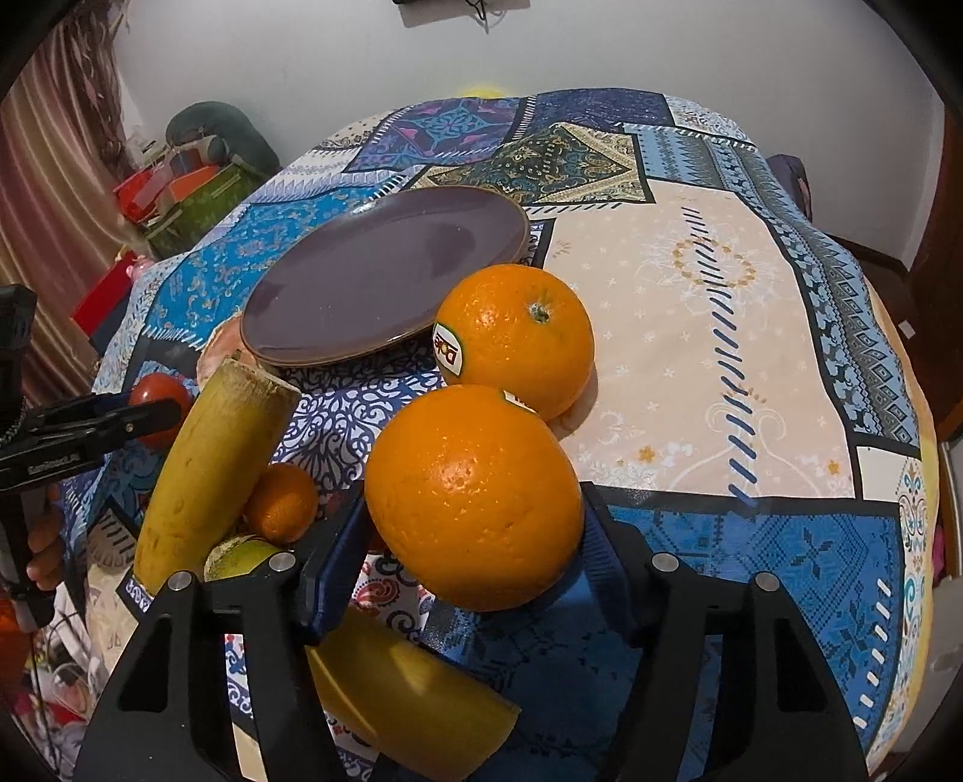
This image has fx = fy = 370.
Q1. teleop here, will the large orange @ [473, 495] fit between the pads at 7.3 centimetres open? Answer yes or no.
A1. yes

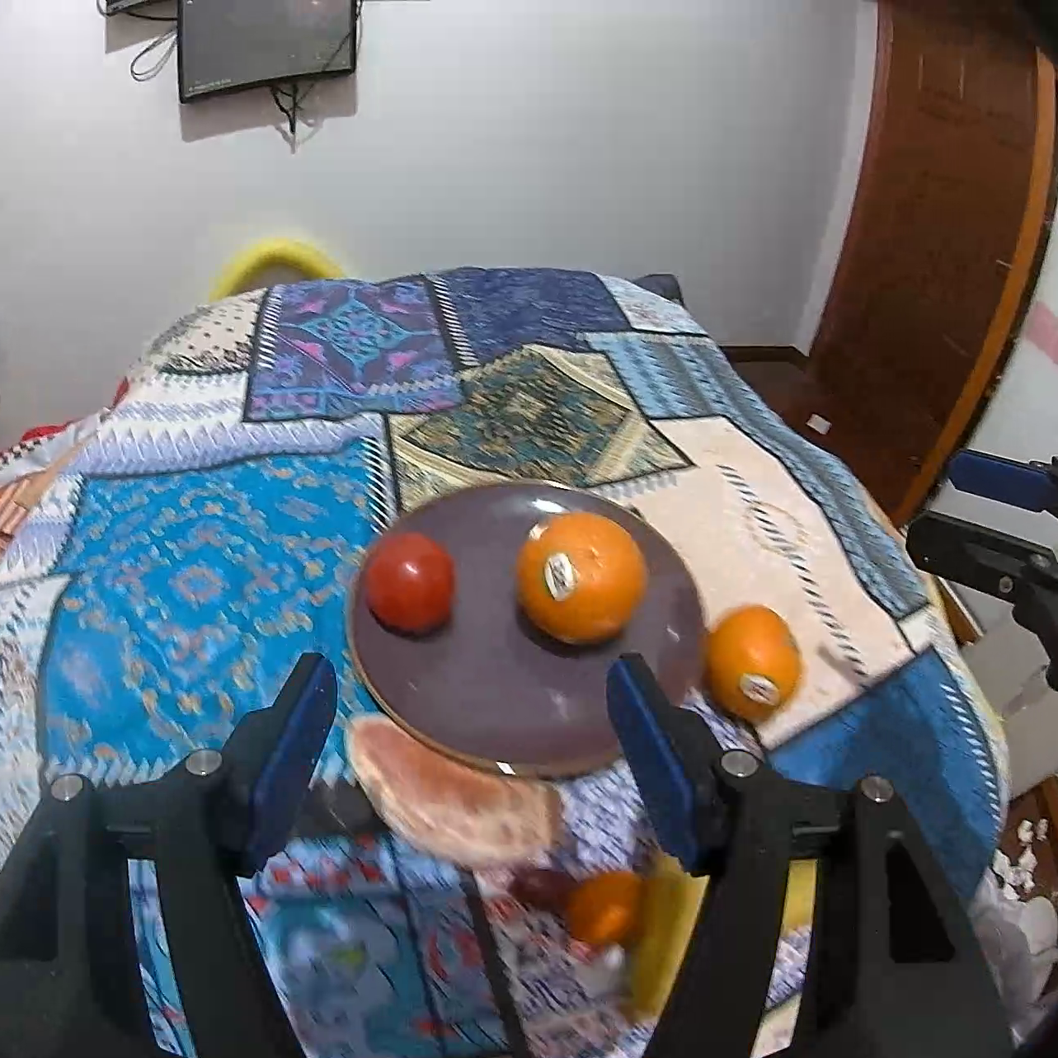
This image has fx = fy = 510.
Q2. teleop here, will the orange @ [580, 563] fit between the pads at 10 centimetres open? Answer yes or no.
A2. yes

